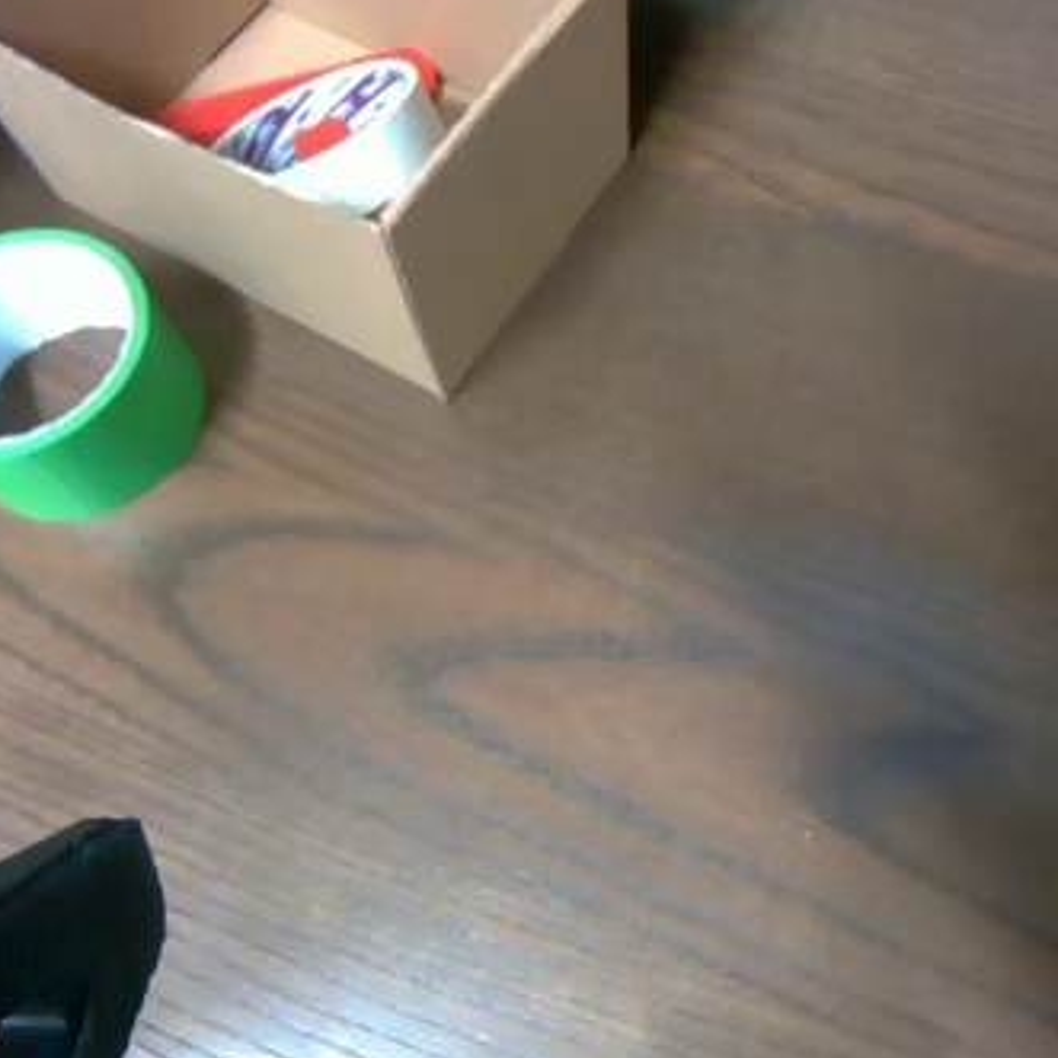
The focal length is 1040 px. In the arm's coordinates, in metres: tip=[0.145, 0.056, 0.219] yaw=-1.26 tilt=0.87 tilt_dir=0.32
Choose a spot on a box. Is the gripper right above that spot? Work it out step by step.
Box: at (94, 30)
Going straight down, the gripper lands at: (652, 968)
Gap right in the image ≈ -0.211 m
Gap up in the image ≈ 0.318 m
Image right, in the arm's axes = (cos(yaw), sin(yaw)) = (cos(-1.26), sin(-1.26)) = (0.306, -0.952)
Image up, in the arm's axes = (-sin(yaw), cos(yaw)) = (0.952, 0.306)
Move = gap right × image right + gap up × image up = -0.211 × (0.306, -0.952) + 0.318 × (0.952, 0.306) = (0.238, 0.298) m
New position = tip + move = (0.145, 0.056) + (0.238, 0.298) = (0.383, 0.354) m
Length of the move = √(0.238² + 0.298²) = 0.381 m
Lined up (within 0.02 m)? 0.381 ≥ 0.02, so no
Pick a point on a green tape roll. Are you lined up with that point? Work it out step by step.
Green tape roll: at (30, 286)
Going straight down, the gripper lands at: (652, 968)
Gap right in the image ≈ -0.222 m
Gap up in the image ≈ 0.219 m
Image right, in the arm's axes = (cos(yaw), sin(yaw)) = (cos(-1.26), sin(-1.26)) = (0.306, -0.952)
Image up, in the arm's axes = (-sin(yaw), cos(yaw)) = (0.952, 0.306)
Move = gap right × image right + gap up × image up = -0.222 × (0.306, -0.952) + 0.219 × (0.952, 0.306) = (0.141, 0.278) m
New position = tip + move = (0.145, 0.056) + (0.141, 0.278) = (0.286, 0.334) m
Length of the move = √(0.141² + 0.278²) = 0.312 m
Lined up (within 0.02 m)? 0.312 ≥ 0.02, so no
